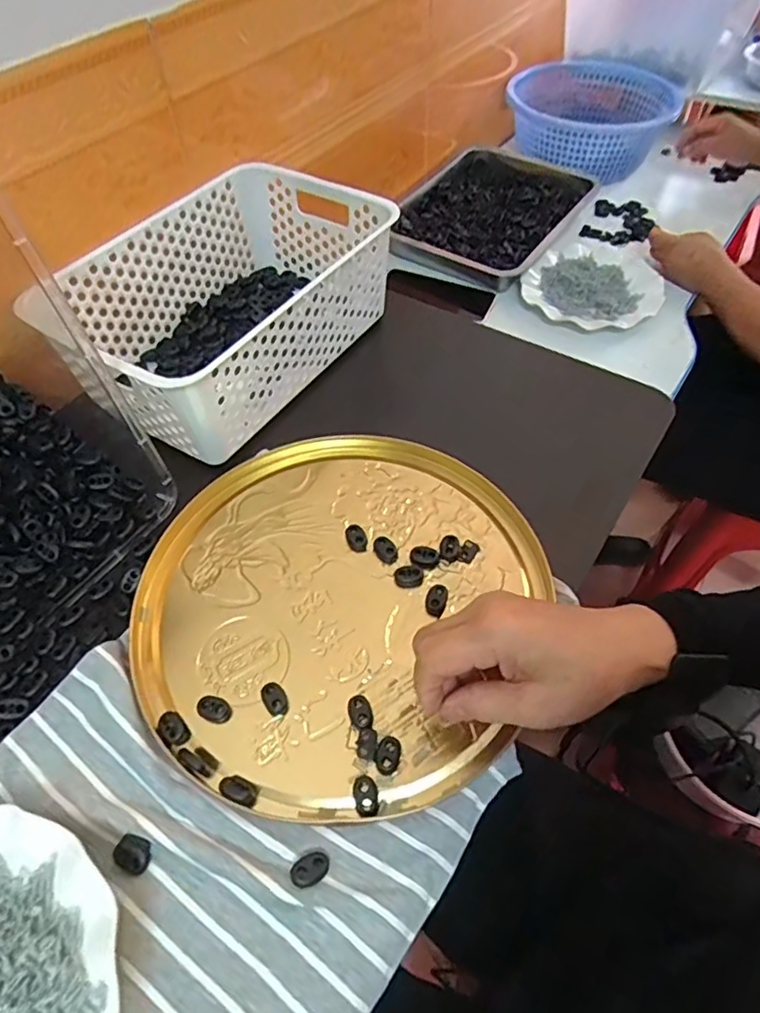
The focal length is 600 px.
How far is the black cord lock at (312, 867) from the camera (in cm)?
33.9
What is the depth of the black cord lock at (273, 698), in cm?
39.8
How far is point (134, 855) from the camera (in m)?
0.34
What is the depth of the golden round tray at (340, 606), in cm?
44.1
